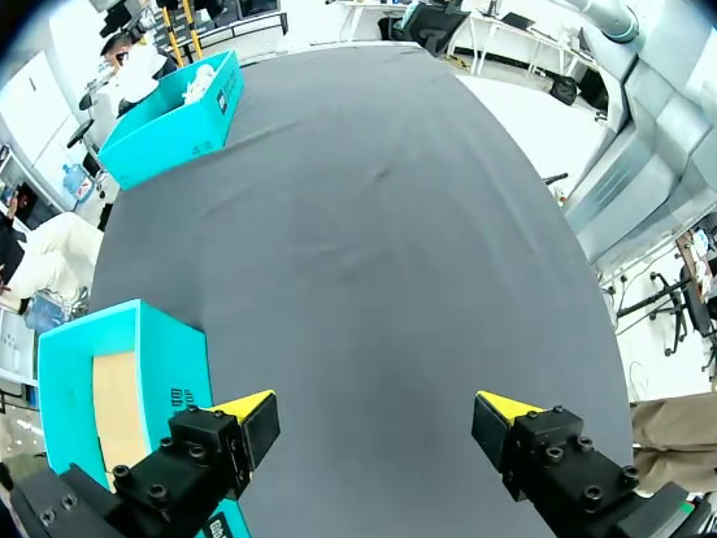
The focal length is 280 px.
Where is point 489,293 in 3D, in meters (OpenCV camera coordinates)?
(0.184, 0.032, 0.357)

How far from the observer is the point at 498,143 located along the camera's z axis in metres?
0.512

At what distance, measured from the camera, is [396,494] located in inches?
9.59

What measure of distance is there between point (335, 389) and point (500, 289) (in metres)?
0.267

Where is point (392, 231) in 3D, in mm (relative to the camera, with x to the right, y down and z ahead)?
(50, -55, 400)

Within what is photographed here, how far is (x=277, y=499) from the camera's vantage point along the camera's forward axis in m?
0.238

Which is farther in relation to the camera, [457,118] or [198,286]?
[457,118]

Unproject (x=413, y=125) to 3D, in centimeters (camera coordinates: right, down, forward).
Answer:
(11.2, -31.1, 52.5)

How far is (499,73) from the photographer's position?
2390 millimetres

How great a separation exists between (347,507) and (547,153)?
93.92 inches

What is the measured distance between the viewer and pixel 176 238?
40.4cm

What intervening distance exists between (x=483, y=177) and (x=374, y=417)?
17.52 inches

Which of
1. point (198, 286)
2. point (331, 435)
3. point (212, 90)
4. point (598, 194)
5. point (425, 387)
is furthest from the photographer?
point (598, 194)

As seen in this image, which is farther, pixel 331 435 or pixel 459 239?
pixel 459 239

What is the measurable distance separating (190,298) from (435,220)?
1.293 feet

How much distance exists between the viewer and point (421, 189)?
1.439ft

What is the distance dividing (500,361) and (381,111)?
556 mm

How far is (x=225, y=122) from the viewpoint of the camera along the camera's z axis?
1.691ft

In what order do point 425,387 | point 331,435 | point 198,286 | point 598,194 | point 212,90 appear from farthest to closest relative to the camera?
point 598,194, point 212,90, point 198,286, point 425,387, point 331,435

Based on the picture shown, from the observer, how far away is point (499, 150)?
19.73 inches

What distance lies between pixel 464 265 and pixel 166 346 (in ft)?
1.300

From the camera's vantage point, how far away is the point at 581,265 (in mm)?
378

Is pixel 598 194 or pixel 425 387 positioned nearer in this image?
pixel 425 387
